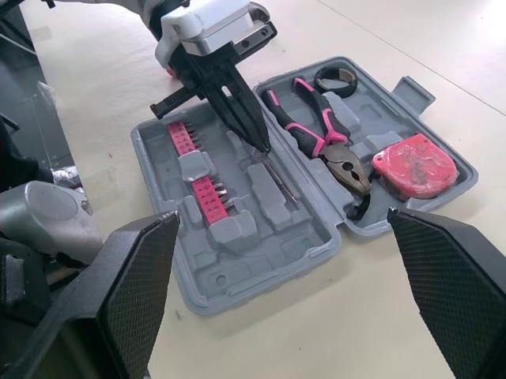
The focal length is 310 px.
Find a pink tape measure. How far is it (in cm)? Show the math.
Position in the image: (416, 165)
Opposite edges: (387, 188), (442, 150)
Size in pixels = √((442 − 387)² + (188 − 150)²) = 67 px
Actual size ≈ 5.9 cm
Depth = focal length × actual size ÷ size in pixels = 310 × 5.9 ÷ 67 = 27.3 cm
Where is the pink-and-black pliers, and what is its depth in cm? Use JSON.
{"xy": [345, 164], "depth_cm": 27.1}
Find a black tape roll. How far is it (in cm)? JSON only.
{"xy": [337, 81], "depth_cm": 34.5}
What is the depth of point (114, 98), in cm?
36.9
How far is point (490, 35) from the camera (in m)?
0.401
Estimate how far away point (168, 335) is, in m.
0.217
